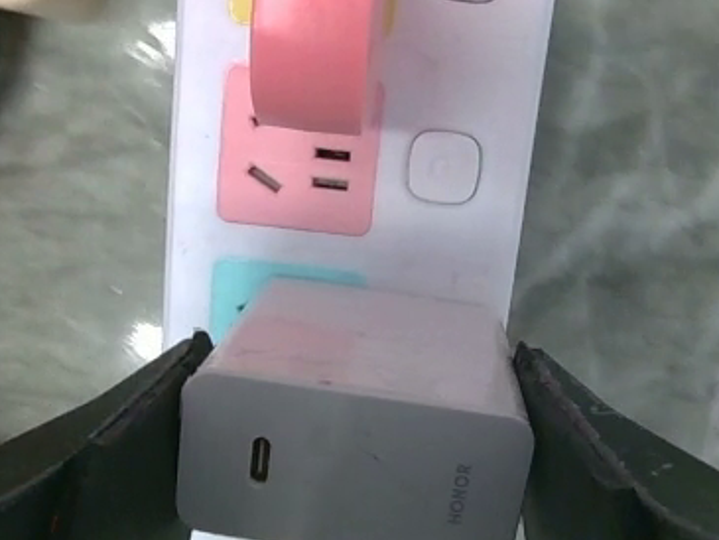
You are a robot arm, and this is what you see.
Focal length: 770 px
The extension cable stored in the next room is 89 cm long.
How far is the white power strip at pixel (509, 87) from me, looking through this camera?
6.2 in.

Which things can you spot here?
I can see a power strip, a charger block, a pink plug-like block, two dark gripper fingers and a marbled surface.

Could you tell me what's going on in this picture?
A pale charger block sits between two dark gripper fingers above a white power strip with colourful sockets, all on a grey-green marbled surface.

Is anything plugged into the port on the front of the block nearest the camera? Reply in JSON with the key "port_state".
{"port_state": "empty"}

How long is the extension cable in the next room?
The extension cable in the next room is 89 cm long.

